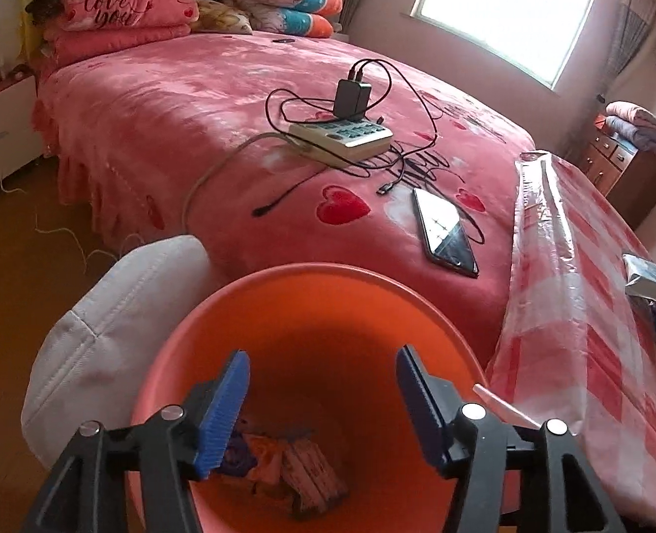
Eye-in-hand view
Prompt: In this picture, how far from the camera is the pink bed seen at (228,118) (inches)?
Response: About 15.7 in

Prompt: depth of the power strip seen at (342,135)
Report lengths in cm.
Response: About 37.3 cm

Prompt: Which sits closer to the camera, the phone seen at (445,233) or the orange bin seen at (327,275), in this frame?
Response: The orange bin

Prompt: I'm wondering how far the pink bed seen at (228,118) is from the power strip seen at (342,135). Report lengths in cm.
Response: About 17.6 cm

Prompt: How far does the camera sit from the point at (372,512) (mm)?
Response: About 200 mm

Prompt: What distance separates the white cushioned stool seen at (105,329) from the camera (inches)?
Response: About 6.8 in

